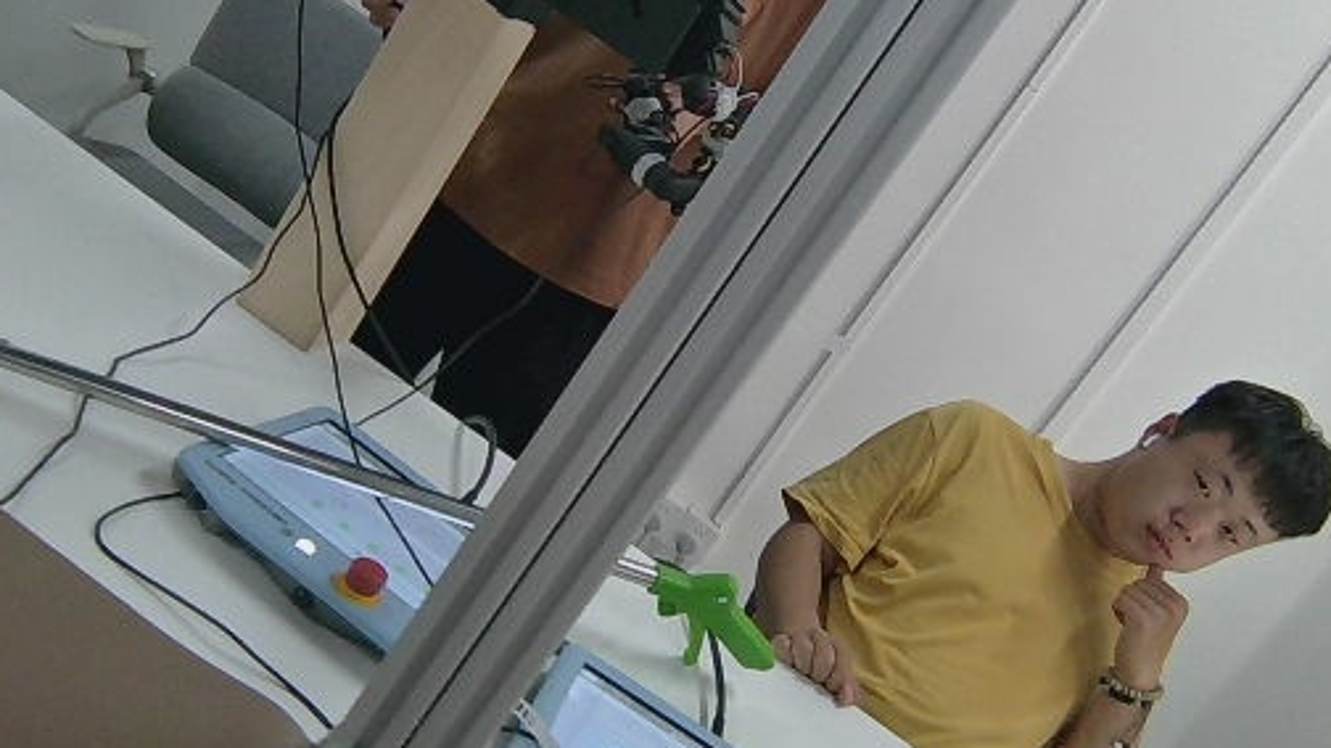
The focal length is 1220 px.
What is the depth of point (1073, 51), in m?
2.300
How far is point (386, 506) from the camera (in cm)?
99.5
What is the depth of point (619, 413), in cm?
52.0
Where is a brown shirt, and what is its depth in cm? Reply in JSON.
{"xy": [537, 186], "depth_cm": 157.6}
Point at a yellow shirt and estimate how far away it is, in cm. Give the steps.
Location: (970, 601)
Opposite edges: (864, 445), (1063, 726)
Apparent size = sqrt((1063 - 864)^2 + (726 - 445)^2) = 344 px
Physical size: about 41.7 cm
Distance = focal length * physical size / apparent size = 1220 * 41.7 / 344 = 147.9 cm
